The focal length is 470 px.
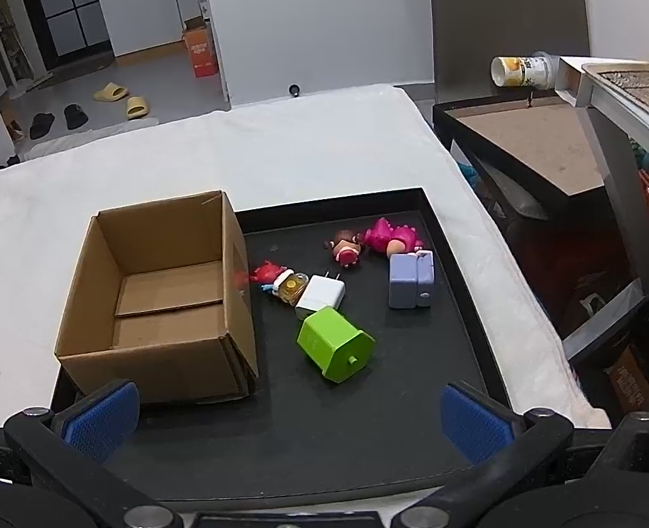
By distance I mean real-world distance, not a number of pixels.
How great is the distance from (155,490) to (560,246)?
687 millimetres

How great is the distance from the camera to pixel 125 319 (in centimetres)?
48.6

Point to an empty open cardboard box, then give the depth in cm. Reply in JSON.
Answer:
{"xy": [162, 302], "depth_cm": 49.8}

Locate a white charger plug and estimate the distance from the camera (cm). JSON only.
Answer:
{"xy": [321, 294], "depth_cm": 48.2}

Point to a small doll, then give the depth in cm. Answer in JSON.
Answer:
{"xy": [346, 250], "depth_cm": 51.5}

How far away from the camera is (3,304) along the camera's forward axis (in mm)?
536

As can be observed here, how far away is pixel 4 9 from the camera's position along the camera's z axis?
248.9cm

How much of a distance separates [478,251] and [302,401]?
10.59 inches

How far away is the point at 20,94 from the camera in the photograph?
267.4 cm

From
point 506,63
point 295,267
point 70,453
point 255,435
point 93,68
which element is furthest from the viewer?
point 93,68

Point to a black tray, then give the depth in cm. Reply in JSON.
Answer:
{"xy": [337, 447], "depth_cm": 38.0}

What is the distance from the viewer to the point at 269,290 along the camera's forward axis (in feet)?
1.625

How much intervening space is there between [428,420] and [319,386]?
10.6 cm

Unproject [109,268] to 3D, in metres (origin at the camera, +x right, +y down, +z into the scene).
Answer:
(-0.243, 0.004, 0.491)

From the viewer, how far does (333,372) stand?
409 millimetres

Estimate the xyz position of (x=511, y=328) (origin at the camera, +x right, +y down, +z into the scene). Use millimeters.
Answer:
(190, 64, 445)

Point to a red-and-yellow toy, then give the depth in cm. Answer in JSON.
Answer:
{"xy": [280, 283], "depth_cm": 48.9}

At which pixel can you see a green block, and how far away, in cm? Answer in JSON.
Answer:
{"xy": [333, 344], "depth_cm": 39.8}

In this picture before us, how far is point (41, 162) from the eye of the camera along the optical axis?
2.761 ft

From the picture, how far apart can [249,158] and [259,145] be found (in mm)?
42

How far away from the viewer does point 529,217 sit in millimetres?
615

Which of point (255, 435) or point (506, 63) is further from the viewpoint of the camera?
point (506, 63)

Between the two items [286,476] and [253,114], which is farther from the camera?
[253,114]
